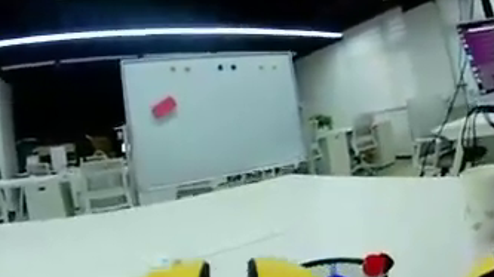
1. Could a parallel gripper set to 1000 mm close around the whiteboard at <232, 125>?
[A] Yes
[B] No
A
